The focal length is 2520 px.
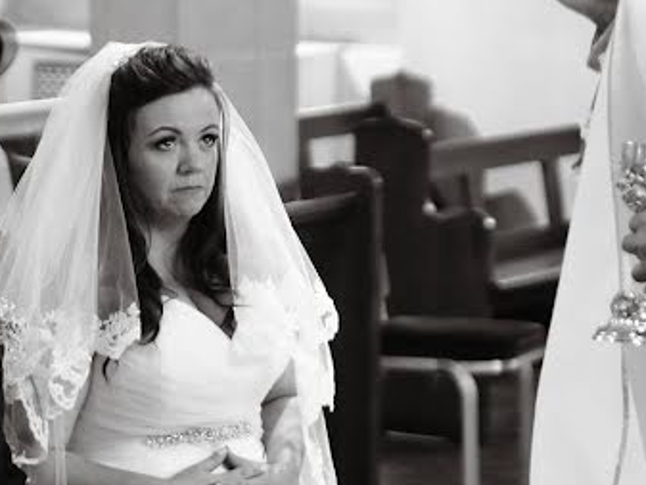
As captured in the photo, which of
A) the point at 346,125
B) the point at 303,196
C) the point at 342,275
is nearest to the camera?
the point at 342,275

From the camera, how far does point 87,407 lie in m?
3.96

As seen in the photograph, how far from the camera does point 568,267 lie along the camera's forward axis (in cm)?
315

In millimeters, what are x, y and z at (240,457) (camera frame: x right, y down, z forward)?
(-132, 343, 4022)

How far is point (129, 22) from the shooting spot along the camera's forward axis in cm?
854

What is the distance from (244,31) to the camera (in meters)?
8.48

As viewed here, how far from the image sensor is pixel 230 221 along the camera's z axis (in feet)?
13.5

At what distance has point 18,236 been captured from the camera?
3.94m

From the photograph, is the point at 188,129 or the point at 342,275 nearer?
the point at 188,129

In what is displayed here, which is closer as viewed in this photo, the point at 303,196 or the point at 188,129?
the point at 188,129

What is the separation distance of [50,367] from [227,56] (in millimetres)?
4652

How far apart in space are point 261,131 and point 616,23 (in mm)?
5446

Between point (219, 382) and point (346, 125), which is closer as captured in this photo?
point (219, 382)

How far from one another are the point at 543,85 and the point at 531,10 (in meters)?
0.33

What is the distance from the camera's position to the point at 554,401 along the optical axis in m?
3.14

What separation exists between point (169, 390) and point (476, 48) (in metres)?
7.27

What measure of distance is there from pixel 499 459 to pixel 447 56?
325cm

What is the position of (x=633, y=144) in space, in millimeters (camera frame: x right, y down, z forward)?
(378, -119, 3066)

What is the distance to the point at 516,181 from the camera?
10890mm

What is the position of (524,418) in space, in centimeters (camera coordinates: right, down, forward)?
(64, 56, 797)

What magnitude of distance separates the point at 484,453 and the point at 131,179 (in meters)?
4.56

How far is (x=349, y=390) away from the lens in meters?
6.21

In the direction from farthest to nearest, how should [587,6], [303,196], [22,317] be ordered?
[303,196] > [22,317] > [587,6]
